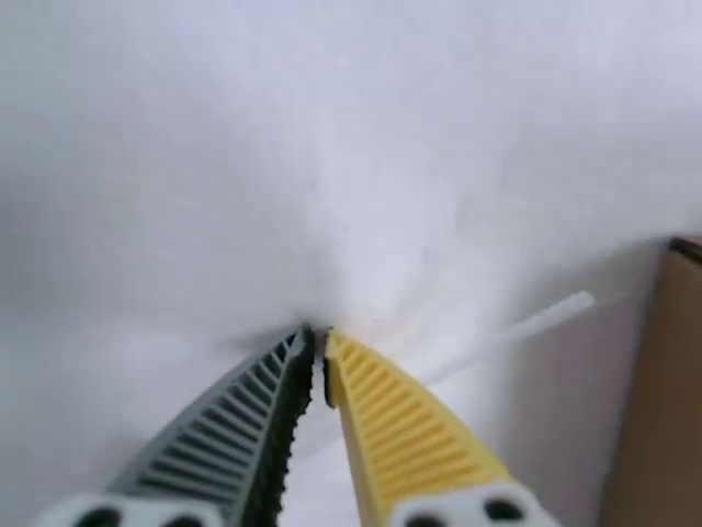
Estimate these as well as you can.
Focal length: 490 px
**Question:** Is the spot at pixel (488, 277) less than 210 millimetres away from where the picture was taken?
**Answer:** yes

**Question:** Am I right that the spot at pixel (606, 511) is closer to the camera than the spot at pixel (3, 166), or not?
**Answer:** no

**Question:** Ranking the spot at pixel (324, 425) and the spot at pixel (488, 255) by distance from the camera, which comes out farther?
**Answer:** the spot at pixel (324, 425)

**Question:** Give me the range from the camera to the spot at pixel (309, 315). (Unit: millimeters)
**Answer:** 132 millimetres

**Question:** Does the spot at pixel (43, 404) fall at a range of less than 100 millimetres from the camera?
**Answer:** no

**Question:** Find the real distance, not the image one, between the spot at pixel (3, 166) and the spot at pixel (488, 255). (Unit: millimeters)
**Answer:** 117 millimetres

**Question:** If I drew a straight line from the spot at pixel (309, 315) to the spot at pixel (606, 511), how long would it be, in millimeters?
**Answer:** 117 millimetres

